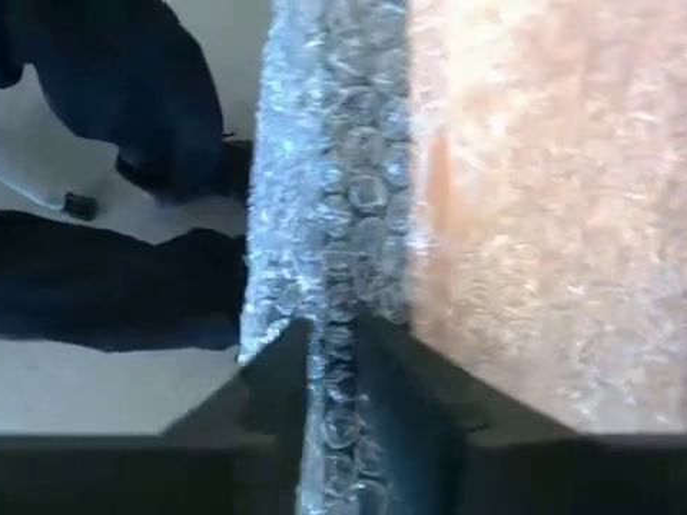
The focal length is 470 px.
What distance separates the surface at (541, 292) from the camera? Round it.
0.11 metres
The surface at (611, 168) is how far from the camera? Round it.
0.11 metres
From this vantage point, how far off is the surface at (421, 182)? Round it.
0.10 metres
What's the distance to the surface at (276, 85) from the camera position? Round it.
0.10 metres
How far away does the surface at (548, 295) sit from the point where this was shot? Round it.
0.11 metres
How much distance lies between the surface at (321, 221) and the surface at (541, 292), point to point? Round it.
0.05 metres
Can you tell how far the surface at (286, 211) is from the camera? Round it.
0.10 metres
